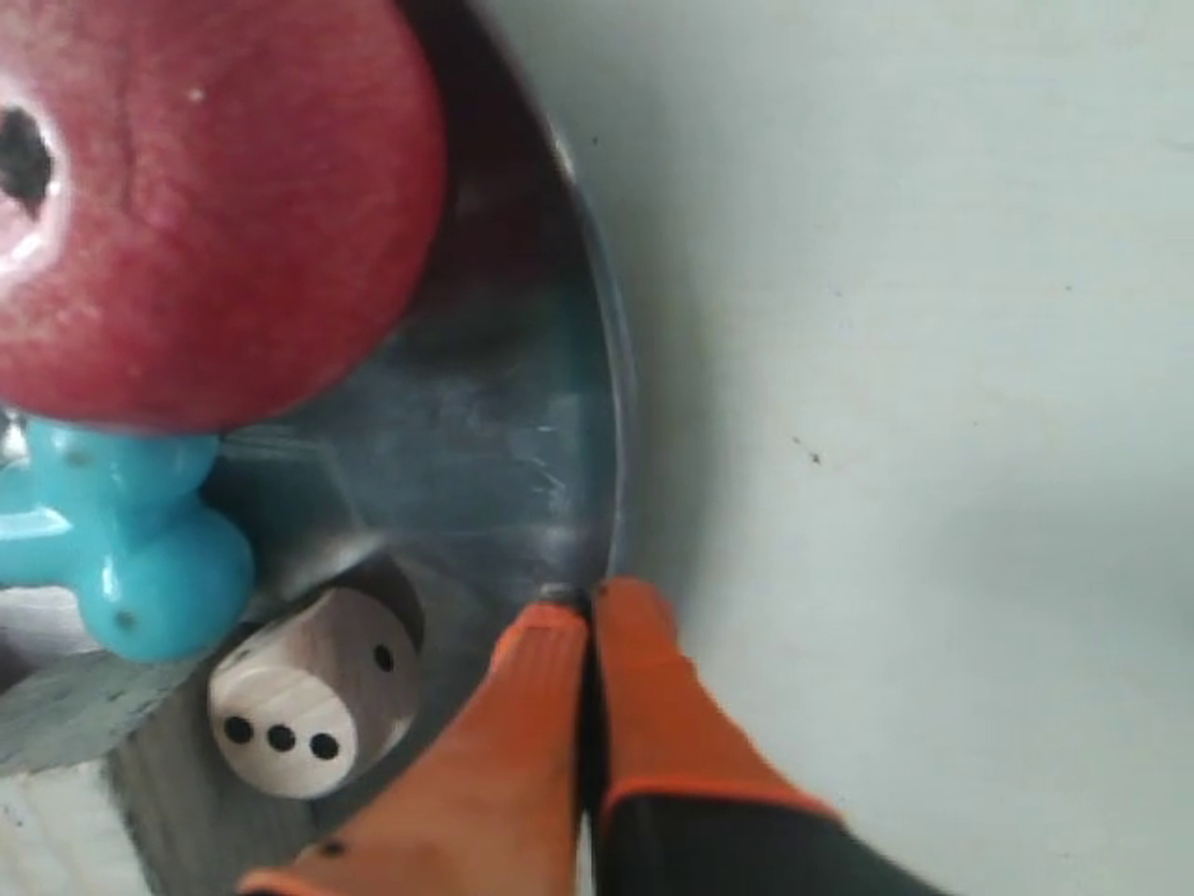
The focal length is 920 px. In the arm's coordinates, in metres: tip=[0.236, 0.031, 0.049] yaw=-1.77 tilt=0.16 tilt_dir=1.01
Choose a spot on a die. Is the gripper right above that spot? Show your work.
Die: at (312, 699)
Going straight down, the gripper lands at: (633, 495)
Gap right in the image ≈ -0.053 m
Gap up in the image ≈ -0.031 m
Image right, in the arm's axes = (cos(yaw), sin(yaw)) = (cos(-1.77), sin(-1.77)) = (-0.198, -0.980)
Image up, in the arm's axes = (-sin(yaw), cos(yaw)) = (0.980, -0.198)
Move = gap right · image right + gap up · image up = -0.053 · (-0.198, -0.980) + (-0.031) · (0.980, -0.198) = (-0.020, 0.058) m
Target = tip + move = (0.236, 0.031) + (-0.020, 0.058) = (0.216, 0.089) m
Length of the move = √((-0.020)² + 0.058²) = 0.061 m
Lined up (within 0.02 m)? 0.061 ≥ 0.02, so no
